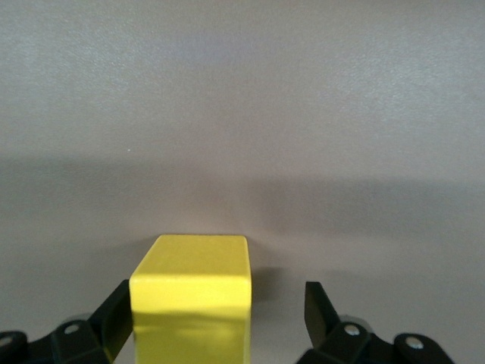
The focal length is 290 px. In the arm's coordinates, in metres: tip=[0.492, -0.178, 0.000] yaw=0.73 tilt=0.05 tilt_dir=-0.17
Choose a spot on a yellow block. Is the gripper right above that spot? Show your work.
Yellow block: at (191, 283)
Going straight down, the gripper lands at: (225, 290)
Offset right in the picture ≈ -0.013 m
Offset up in the picture ≈ 0.025 m
Picture right, in the arm's axes = (cos(yaw), sin(yaw)) = (cos(0.73), sin(0.73)) = (0.745, 0.667)
Picture up, in the arm's axes = (-sin(yaw), cos(yaw)) = (-0.667, 0.745)
Move = offset right × picture right + offset up × picture up = -0.013 × (0.745, 0.667) + 0.025 × (-0.667, 0.745) = (-0.026, 0.010) m
Goal = tip + move = (0.492, -0.178) + (-0.026, 0.010) = (0.466, -0.168) m
Length of the move = √((-0.026)² + 0.010²) = 0.028 m
Lined up (within 0.02 m)? 0.028 ≥ 0.02, so no
